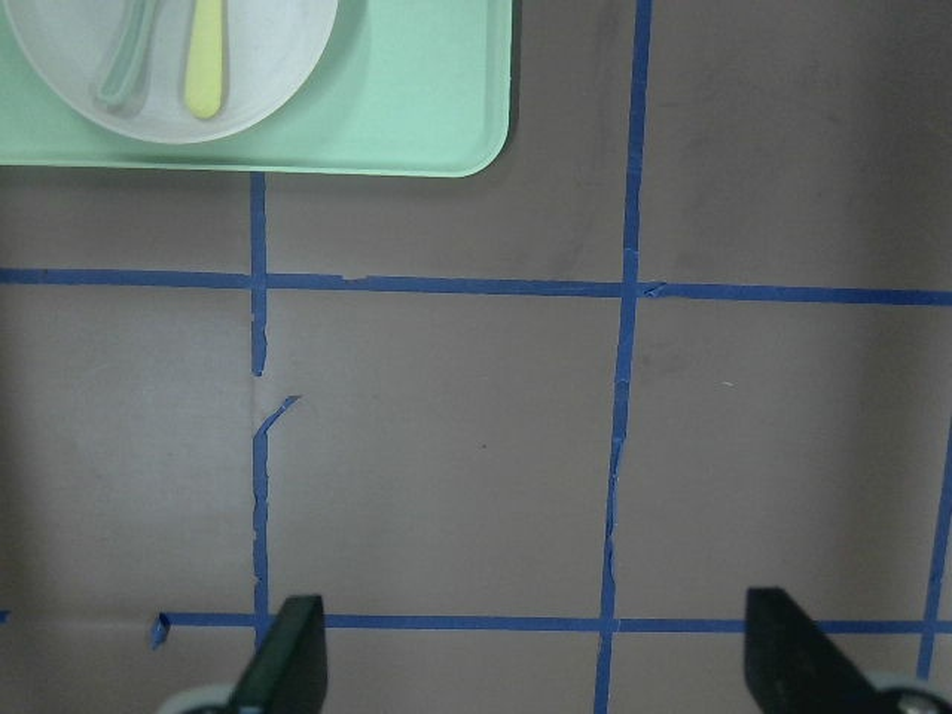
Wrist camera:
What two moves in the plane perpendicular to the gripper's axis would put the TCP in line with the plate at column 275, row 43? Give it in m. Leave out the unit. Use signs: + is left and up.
(+0.14, +0.22)

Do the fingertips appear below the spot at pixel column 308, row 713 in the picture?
no

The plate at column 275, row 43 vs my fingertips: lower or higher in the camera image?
higher

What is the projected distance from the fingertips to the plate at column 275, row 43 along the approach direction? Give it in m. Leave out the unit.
0.29

